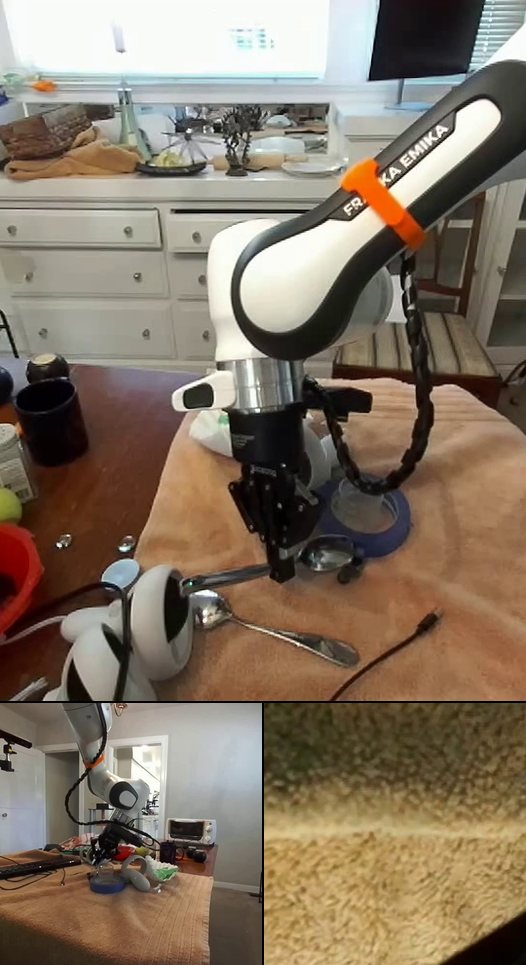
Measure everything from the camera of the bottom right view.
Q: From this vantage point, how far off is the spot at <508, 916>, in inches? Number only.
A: 7.9
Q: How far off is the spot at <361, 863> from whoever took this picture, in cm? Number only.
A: 17.6
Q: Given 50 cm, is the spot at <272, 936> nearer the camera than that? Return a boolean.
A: true
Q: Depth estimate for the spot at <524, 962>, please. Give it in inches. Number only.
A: 4.1
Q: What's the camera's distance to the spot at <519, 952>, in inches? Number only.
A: 4.2
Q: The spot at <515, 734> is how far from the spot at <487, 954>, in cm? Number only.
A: 7.4
